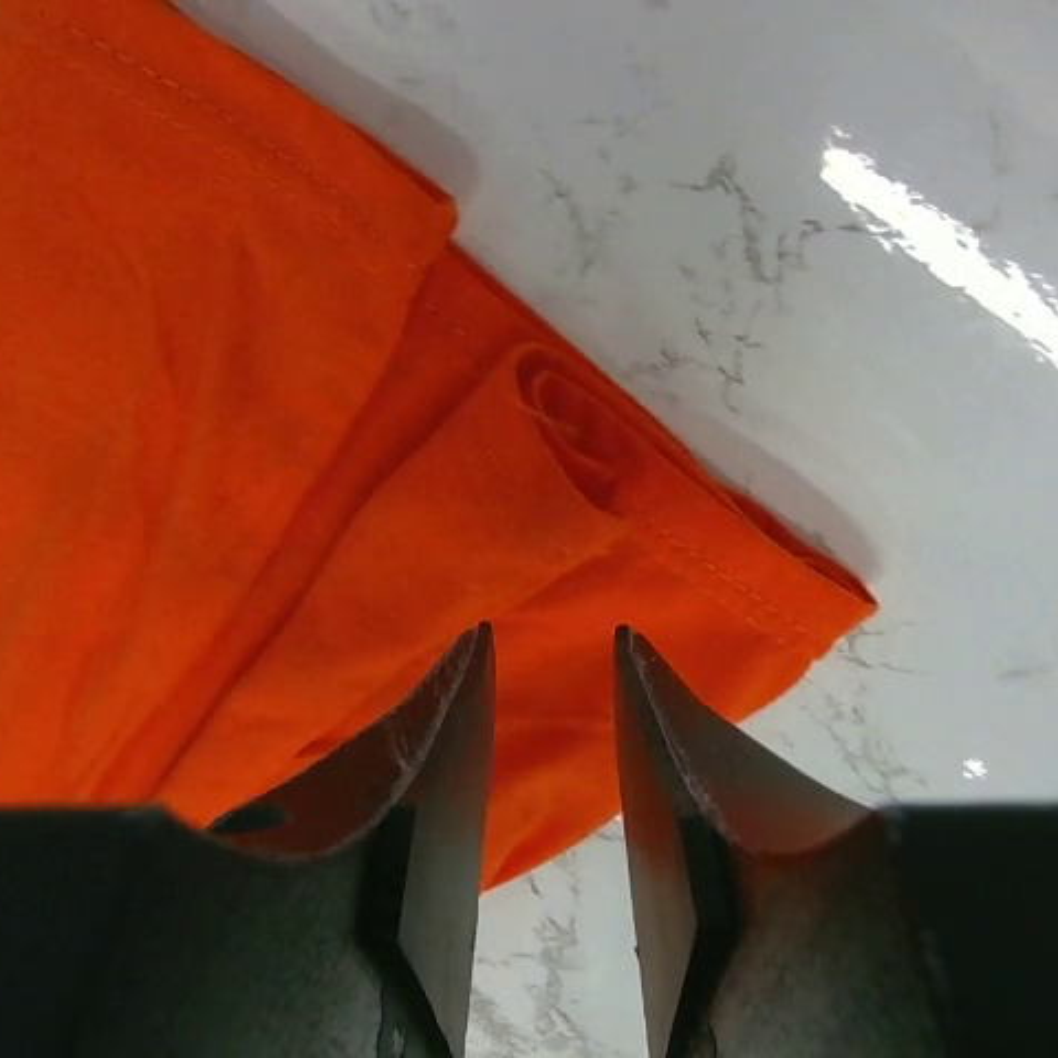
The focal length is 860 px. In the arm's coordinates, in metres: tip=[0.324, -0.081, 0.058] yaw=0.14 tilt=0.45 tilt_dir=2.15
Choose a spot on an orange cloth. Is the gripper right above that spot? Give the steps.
Orange cloth: at (221, 441)
Where the gripper would land: (585, 558)
Gap right in the picture ≈ -0.084 m
Gap up in the picture ≈ 0.017 m
Picture right, in the arm's axes = (cos(yaw), sin(yaw)) = (cos(0.14), sin(0.14)) = (0.990, 0.140)
Picture up, in the arm's axes = (-sin(yaw), cos(yaw)) = (-0.140, 0.990)
Move = gap right × picture right + gap up × picture up = -0.084 × (0.990, 0.140) + 0.017 × (-0.140, 0.990) = (-0.086, 0.005) m
New position = tip + move = (0.324, -0.081) + (-0.086, 0.005) = (0.238, -0.076) m
Distance to move = √((-0.086)² + 0.005²) = 0.086 m
Lined up (within 0.02 m)? 0.086 ≥ 0.02, so no
